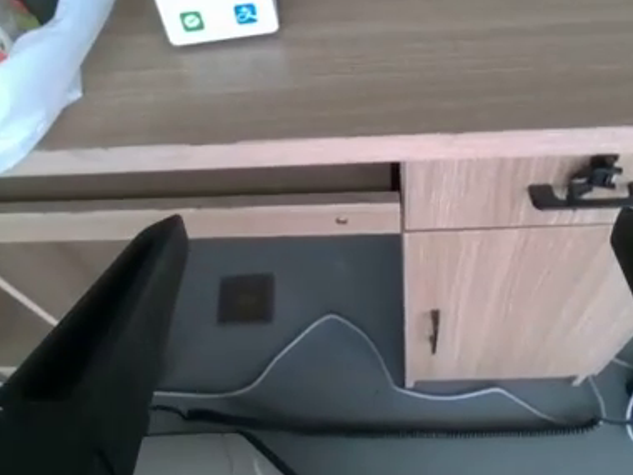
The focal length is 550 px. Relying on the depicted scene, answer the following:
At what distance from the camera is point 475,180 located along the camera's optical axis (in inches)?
17.94

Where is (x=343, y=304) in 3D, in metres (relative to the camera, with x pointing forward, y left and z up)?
(1.122, -0.060, -0.138)

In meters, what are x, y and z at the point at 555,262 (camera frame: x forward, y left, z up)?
(0.577, -0.263, -0.027)

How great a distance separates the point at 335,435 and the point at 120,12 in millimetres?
801

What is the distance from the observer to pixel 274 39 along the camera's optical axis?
48.3 centimetres

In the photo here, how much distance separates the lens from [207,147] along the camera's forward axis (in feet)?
1.393

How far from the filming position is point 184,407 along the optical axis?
3.518ft

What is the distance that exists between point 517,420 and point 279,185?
76.3 cm

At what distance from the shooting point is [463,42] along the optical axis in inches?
17.61

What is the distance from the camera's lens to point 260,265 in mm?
1192

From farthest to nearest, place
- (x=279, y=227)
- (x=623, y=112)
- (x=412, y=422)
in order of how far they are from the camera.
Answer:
(x=412, y=422) > (x=279, y=227) > (x=623, y=112)

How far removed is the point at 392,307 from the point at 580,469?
46.2 cm

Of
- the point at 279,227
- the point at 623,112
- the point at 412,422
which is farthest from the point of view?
the point at 412,422

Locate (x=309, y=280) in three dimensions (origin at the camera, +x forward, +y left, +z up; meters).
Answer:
(1.162, 0.013, -0.093)

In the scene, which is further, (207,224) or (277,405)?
(277,405)

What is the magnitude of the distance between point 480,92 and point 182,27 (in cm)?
25.6

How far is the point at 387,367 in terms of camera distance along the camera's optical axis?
105.1 centimetres

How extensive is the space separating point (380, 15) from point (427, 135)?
147 mm

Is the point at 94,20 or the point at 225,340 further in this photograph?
the point at 225,340

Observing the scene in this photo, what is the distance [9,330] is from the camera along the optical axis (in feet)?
3.506

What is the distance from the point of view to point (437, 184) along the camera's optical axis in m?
0.462

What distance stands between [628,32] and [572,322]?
0.410m
